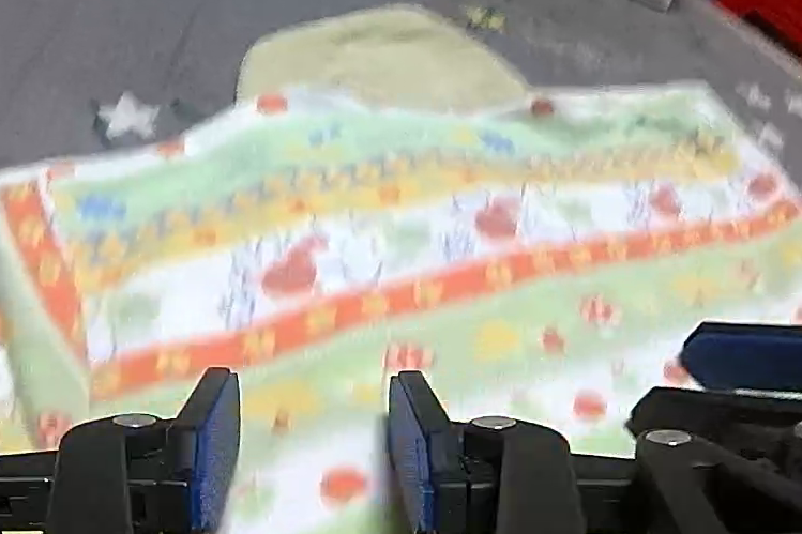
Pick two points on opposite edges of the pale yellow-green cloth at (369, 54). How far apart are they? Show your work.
True size ≈ 10.4 cm
Endpoints: (248, 50), (504, 59)
Size in pixels = √((504 − 248)² + (59 − 50)²) = 256 px
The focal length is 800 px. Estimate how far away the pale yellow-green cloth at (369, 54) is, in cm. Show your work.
Depth = focal length × true size / size in pixels = 800 × 10.4 / 256 = 32.5 cm
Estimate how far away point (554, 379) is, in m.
0.193
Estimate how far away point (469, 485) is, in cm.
10.0
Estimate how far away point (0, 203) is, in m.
0.212
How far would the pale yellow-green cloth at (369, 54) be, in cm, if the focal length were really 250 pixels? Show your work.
Depth = focal length × true size / size in pixels = 250 × 10.4 / 256 = 10.2 cm
